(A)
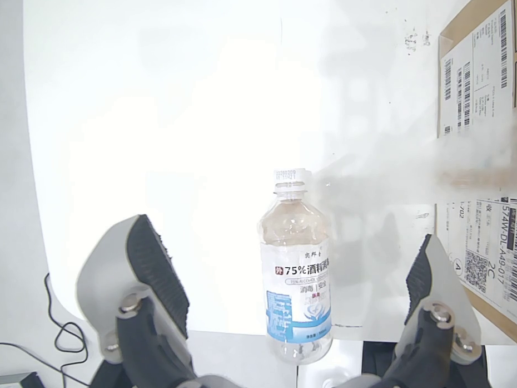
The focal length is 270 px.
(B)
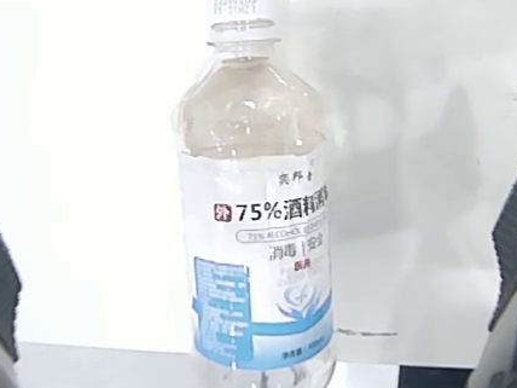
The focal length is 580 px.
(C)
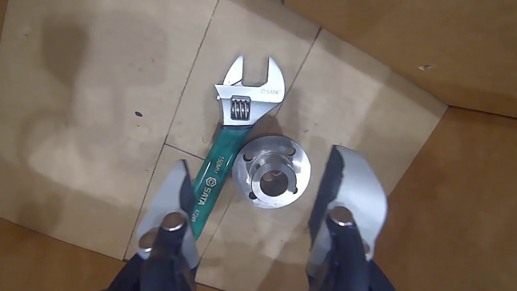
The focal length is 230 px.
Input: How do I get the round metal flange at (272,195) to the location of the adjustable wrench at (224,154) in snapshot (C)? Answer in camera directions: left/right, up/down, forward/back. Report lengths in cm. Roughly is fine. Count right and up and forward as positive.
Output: [-3, +3, +0]
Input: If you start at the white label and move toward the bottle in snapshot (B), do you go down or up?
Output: up
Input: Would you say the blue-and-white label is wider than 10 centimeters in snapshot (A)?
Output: no
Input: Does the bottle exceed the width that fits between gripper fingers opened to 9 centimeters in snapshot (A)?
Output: no
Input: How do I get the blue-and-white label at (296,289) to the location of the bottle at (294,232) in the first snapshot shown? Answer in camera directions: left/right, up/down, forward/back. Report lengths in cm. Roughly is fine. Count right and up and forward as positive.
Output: [+0, +5, +0]
